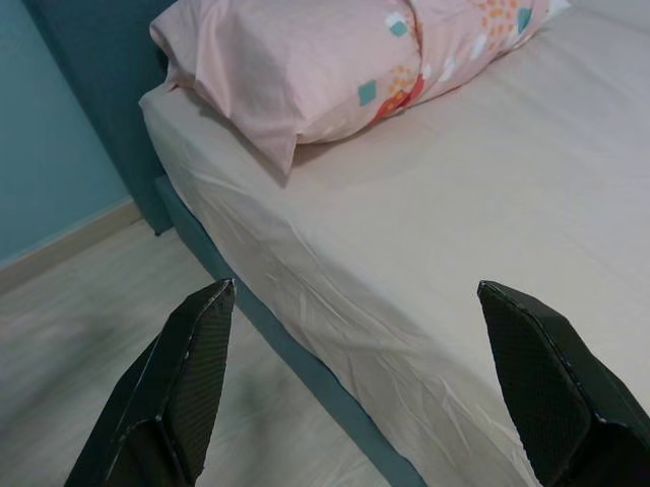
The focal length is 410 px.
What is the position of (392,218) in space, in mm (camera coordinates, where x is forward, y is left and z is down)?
(477, -78, -27)

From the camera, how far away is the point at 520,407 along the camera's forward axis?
8.8 centimetres

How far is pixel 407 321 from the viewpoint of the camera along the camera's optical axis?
0.405 m

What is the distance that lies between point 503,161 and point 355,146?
191mm

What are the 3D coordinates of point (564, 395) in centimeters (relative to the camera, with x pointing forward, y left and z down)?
(7.2, -4.2, 2.7)

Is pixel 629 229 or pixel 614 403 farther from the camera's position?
pixel 629 229

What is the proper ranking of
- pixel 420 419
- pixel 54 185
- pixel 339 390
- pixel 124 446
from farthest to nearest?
pixel 54 185 > pixel 339 390 > pixel 420 419 > pixel 124 446

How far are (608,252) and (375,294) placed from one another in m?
0.252

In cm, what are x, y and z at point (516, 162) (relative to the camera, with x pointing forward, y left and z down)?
(53.0, -24.6, -10.2)

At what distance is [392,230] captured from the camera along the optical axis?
46.6cm

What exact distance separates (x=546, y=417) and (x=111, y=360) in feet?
2.999

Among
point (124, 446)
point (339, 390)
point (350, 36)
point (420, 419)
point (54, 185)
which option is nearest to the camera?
point (124, 446)

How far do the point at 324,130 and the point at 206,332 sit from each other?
433 mm

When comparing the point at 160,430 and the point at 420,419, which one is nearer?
the point at 160,430

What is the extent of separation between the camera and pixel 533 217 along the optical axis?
1.541 ft

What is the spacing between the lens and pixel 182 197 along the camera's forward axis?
74.3 centimetres

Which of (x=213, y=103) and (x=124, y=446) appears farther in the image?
(x=213, y=103)

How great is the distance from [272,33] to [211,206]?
0.835 feet

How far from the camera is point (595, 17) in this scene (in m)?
0.808

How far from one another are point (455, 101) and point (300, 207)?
309mm

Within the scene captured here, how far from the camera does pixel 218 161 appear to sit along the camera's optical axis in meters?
0.571

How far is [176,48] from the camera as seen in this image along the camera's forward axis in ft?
1.917

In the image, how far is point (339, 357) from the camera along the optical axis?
0.512 m
